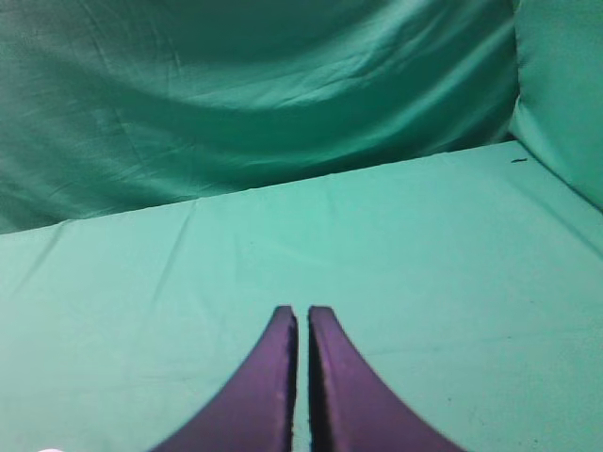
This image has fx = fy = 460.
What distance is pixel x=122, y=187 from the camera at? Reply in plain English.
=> Approximately 77.5 centimetres.
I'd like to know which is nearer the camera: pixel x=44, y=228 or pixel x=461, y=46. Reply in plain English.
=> Pixel x=461, y=46, I think.
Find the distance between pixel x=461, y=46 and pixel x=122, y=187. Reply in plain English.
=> About 56.7 centimetres, straight-line.
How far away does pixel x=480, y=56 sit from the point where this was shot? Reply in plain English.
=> The camera is 63.3 centimetres from pixel x=480, y=56.
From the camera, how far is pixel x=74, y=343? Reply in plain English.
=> 55.6 centimetres or so.
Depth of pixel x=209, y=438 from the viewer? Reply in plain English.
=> Depth: 6.4 centimetres.
